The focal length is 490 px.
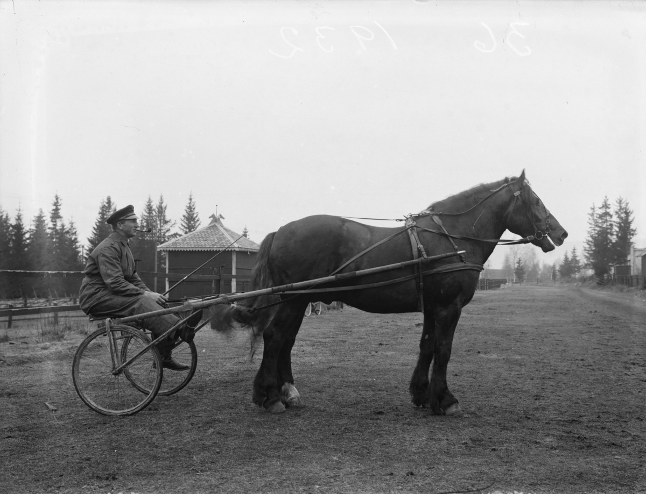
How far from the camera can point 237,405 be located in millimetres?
5102

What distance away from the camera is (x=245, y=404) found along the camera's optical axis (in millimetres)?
5129

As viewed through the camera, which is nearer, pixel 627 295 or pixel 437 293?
pixel 437 293

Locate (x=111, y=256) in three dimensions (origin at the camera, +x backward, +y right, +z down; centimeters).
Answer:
(-488, -210, 9)

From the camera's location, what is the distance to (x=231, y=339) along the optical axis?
9359 millimetres

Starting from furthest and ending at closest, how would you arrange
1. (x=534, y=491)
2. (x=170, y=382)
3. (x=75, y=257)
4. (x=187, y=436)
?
1. (x=75, y=257)
2. (x=170, y=382)
3. (x=187, y=436)
4. (x=534, y=491)

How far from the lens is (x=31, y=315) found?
17312mm

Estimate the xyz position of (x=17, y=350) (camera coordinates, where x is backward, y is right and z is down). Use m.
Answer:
(-8.55, -5.31, 1.81)

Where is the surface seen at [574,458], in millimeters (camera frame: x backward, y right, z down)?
(-3520, 1797, 1514)

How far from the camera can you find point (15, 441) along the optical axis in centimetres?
386

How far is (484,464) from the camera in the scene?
133 inches

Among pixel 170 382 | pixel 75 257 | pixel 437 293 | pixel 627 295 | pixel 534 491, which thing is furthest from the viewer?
pixel 75 257

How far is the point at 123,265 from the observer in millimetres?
5078

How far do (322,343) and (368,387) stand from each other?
4087 millimetres

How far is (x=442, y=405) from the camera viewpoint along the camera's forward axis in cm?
479

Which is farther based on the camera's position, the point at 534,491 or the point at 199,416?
the point at 199,416

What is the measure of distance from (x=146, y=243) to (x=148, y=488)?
5226 centimetres

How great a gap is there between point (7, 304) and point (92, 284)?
1195 centimetres

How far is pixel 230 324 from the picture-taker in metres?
5.17

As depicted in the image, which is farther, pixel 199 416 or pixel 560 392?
pixel 560 392

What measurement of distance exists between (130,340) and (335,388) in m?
2.42

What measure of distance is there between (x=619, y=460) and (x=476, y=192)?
296cm

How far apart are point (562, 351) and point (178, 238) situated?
21.7 metres
